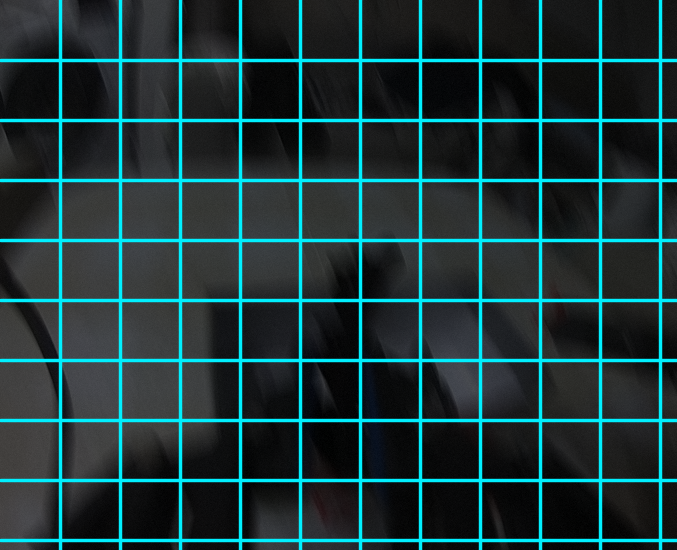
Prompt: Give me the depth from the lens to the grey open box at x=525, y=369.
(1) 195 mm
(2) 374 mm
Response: 1

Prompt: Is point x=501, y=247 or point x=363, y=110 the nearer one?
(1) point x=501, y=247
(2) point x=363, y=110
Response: 1

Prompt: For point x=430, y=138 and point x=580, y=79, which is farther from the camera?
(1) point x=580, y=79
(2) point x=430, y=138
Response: 1

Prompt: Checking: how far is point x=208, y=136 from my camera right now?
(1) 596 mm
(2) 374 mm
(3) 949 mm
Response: 3

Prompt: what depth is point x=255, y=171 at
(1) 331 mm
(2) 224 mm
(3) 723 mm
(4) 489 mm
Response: 4

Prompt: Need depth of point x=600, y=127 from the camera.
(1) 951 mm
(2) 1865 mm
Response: 2

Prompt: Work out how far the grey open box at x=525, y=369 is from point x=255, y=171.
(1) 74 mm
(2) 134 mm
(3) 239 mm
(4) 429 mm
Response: 4

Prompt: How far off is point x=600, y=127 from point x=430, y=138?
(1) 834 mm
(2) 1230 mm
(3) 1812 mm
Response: 3

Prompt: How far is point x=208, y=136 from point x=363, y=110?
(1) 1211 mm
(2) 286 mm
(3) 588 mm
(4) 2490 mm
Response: 3

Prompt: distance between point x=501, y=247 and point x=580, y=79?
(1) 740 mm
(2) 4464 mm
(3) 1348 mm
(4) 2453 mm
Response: 4

